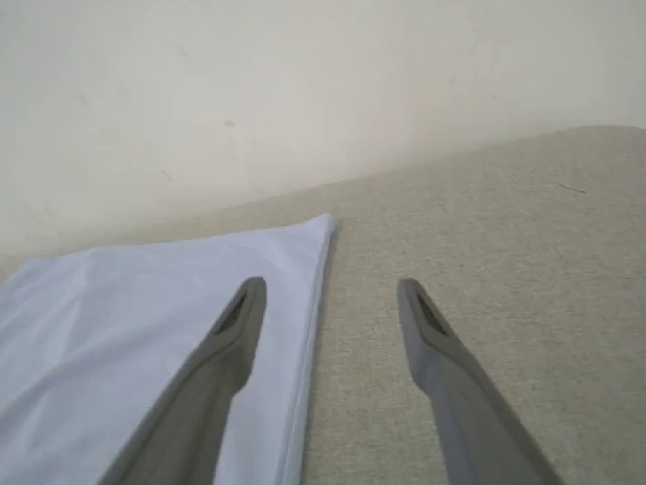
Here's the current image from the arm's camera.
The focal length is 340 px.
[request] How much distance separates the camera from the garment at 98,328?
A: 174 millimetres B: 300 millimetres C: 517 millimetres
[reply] B
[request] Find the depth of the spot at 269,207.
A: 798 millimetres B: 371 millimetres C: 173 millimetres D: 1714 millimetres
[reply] B
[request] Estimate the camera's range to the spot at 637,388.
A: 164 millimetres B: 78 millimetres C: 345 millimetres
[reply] A
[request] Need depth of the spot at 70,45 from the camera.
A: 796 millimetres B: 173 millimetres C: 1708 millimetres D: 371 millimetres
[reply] D
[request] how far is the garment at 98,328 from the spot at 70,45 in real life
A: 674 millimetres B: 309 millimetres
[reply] B
